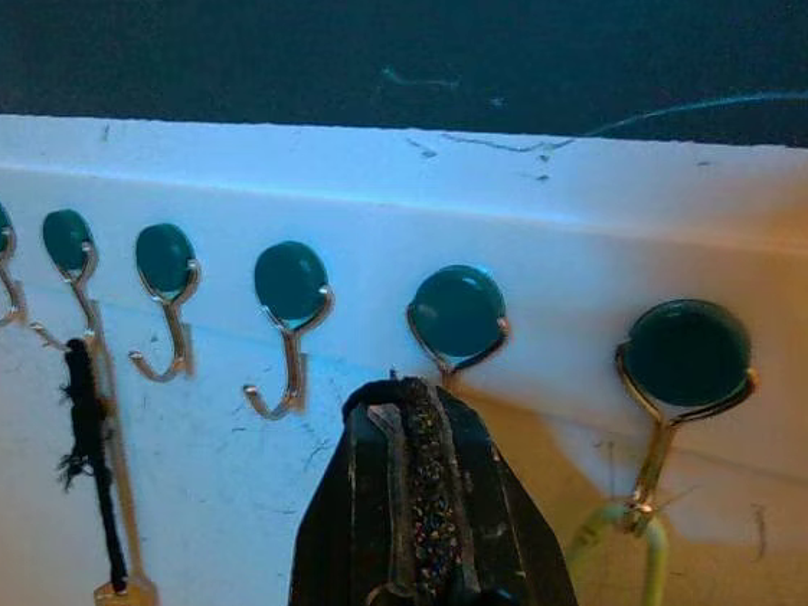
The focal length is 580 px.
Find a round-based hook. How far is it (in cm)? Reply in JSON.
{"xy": [457, 310], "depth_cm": 12.2}
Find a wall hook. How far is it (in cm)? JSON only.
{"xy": [291, 278], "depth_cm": 14.3}
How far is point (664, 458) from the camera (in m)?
0.11
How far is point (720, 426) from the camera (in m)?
0.10
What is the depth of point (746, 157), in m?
0.10
